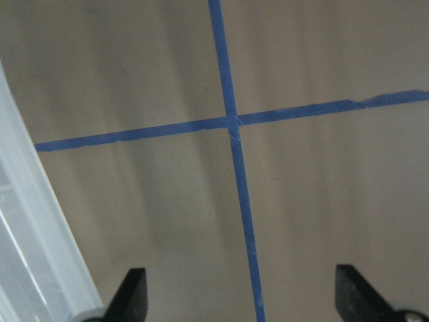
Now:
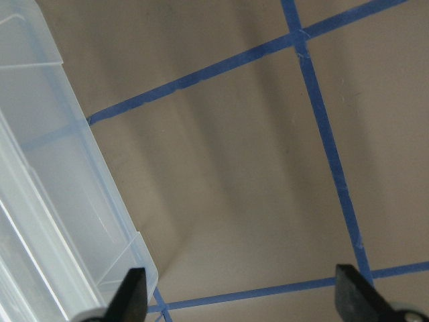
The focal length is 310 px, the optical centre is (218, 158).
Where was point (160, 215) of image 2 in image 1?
[84, 248]
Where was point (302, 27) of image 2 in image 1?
[237, 114]
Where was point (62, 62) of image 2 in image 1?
[8, 89]
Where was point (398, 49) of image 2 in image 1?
[312, 150]
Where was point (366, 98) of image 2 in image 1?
[282, 183]
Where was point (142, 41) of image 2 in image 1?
[91, 91]
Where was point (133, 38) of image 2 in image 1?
[83, 86]
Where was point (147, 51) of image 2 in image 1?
[94, 101]
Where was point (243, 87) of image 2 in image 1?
[179, 152]
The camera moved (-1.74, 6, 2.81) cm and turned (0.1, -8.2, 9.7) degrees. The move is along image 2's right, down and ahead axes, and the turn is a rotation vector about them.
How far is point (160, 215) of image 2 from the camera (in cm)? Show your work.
Same point in image 1: (84, 248)
Lens distortion: small
Without the rotation = (84, 248) rotated by (-0.1, 8.2, -9.7) degrees = (150, 261)
Parallax in y = 261 − 215 = 46 px
Pixels from centre = 261 − 158 = 103 px
Depth = (focal length × move down − pixels from centre × move ahead) ÷ parallax = (310 × 6 − 103 × 2.81) ÷ 46 = (1860 − 289.43) ÷ 46 = 1570.57 ÷ 46 = 34.1 cm
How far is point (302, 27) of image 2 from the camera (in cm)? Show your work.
Same point in image 1: (237, 114)
Lens distortion: small
Without the rotation = (237, 114) rotated by (-0.1, 8.2, -9.7) degrees = (274, 107)
Parallax in y = 107 − 27 = 80 px
Pixels from centre = 107 − 158 = -51 px
Depth = (focal length × move down − pixels from centre × move ahead) ÷ parallax = (310 × 6 − (-51) × 2.81) ÷ 80 = (1860 − (-143.31)) ÷ 80 = 2003.31 ÷ 80 = 25.0 cm
